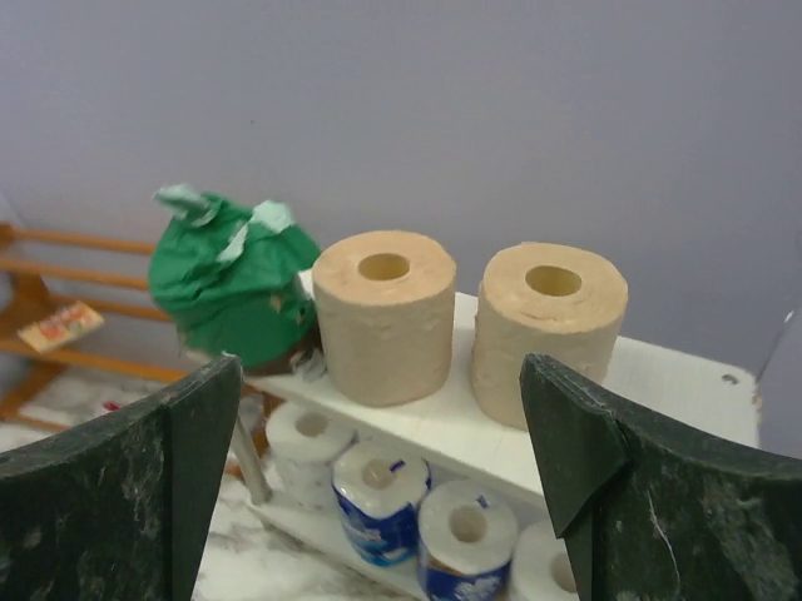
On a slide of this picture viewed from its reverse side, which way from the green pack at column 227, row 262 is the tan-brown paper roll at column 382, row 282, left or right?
left

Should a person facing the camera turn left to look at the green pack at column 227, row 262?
no

